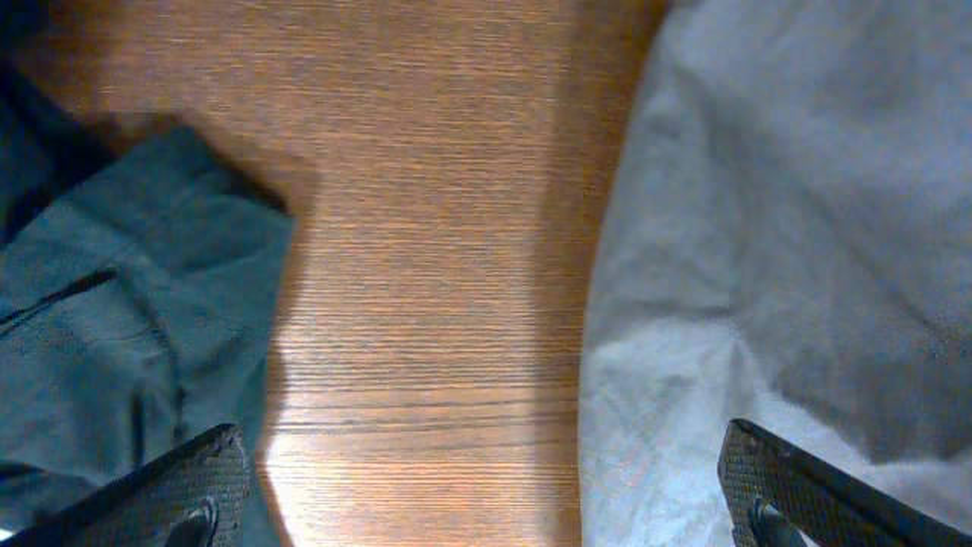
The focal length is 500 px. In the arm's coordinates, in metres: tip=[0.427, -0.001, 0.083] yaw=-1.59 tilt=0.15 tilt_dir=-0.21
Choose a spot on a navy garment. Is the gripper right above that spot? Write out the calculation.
Navy garment: at (143, 237)
Spot straight below the gripper: (478, 289)
Error right in the image: about -0.104 m
Error up in the image: about 0.026 m
Image right, in the arm's axes = (cos(yaw), sin(yaw)) = (cos(-1.59), sin(-1.59)) = (-0.019, -1.000)
Image up, in the arm's axes = (-sin(yaw), cos(yaw)) = (1.000, -0.019)
Move = error right * image right + error up * image up = -0.104 * (-0.019, -1.000) + 0.026 * (1.000, -0.019) = (0.028, 0.104) m
Target = tip + move = (0.427, -0.001) + (0.028, 0.104) = (0.455, 0.103) m
Length of the move = sqrt(0.028^2 + 0.104^2) = 0.108 m
Lined up (within 0.02 m)? 0.108 >= 0.02, so no
